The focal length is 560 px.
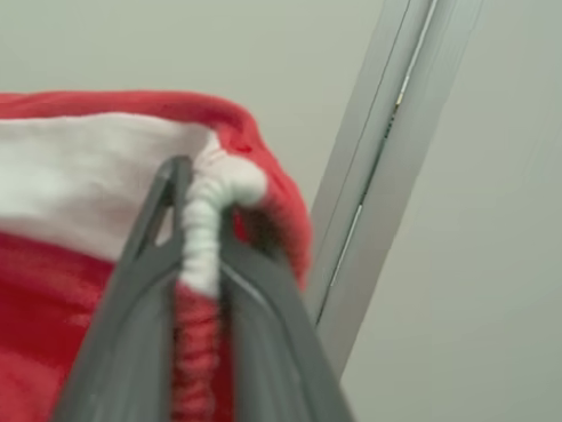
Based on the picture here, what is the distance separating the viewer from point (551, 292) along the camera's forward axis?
0.475 m

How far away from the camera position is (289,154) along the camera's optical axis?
1.704 ft

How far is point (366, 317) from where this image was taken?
0.507 m

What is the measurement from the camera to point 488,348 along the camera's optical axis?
1.596 ft

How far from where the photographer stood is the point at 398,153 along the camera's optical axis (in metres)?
0.496

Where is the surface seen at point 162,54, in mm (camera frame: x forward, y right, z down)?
(545, -121, -160)

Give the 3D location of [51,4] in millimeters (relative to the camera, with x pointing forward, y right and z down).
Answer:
(567, -253, -228)

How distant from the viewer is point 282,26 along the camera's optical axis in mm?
520

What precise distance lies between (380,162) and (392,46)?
0.339 feet

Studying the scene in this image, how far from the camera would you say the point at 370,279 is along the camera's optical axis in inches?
19.88

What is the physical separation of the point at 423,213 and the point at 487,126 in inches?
3.51

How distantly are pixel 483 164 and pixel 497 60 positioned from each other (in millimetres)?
88

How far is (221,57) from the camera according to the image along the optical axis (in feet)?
1.750

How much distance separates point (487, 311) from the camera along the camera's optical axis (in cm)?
48.5

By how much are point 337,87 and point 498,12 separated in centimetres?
14.6

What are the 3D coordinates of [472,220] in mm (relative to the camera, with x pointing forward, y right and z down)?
(486, 156, 6)

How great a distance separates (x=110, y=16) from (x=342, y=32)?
0.245 m

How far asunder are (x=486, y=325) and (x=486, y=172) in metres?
0.124
